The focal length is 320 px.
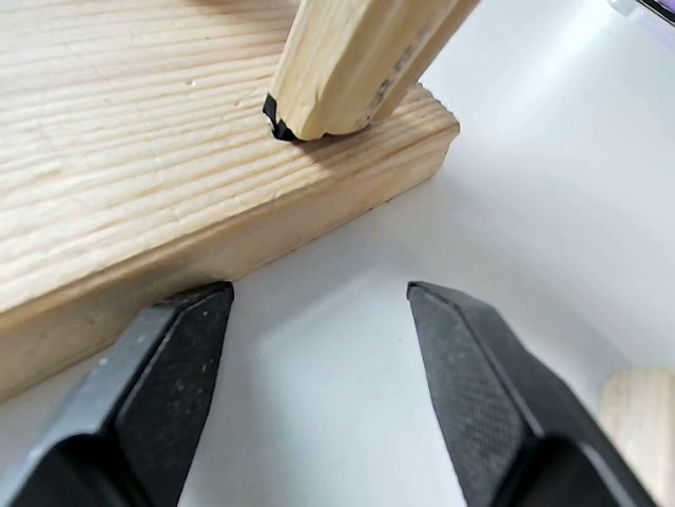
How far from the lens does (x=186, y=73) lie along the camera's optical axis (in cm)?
10.9

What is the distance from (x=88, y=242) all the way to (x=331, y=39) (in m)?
0.07

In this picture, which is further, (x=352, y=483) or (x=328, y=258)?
(x=328, y=258)

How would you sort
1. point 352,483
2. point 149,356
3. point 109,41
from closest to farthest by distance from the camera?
point 149,356, point 352,483, point 109,41

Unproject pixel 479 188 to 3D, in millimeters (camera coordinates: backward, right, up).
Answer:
(-154, 71, 40)

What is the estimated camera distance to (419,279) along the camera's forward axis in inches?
4.73

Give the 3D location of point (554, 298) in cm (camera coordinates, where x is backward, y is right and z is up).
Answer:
(-12.7, 8.8, -1.0)

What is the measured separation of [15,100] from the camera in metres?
0.09

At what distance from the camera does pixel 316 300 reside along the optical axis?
107 mm

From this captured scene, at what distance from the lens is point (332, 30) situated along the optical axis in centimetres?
7.8

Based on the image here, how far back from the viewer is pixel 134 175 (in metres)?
0.08

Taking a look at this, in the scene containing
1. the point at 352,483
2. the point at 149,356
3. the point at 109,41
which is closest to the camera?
the point at 149,356

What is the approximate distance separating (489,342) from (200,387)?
0.06 metres

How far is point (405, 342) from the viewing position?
4.13 inches

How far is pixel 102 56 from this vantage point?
0.10m

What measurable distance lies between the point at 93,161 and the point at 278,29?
0.327ft

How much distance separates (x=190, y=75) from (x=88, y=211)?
62 mm

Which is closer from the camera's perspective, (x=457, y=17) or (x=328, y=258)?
(x=457, y=17)

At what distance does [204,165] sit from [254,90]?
41mm

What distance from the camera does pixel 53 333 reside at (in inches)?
2.82

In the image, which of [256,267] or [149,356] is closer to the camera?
[149,356]

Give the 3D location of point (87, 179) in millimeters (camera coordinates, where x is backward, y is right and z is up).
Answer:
(-81, -62, 23)
